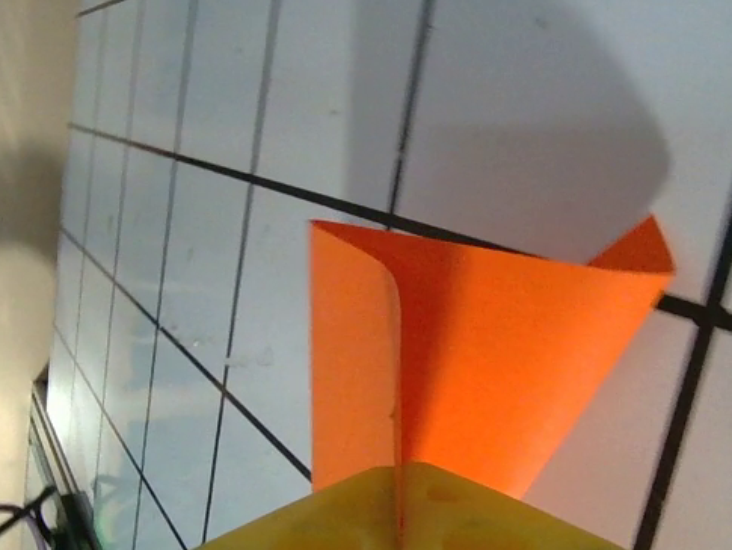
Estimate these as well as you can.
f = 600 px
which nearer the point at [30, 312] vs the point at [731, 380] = point at [731, 380]
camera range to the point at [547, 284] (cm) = 11.1
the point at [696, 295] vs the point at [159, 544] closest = point at [696, 295]
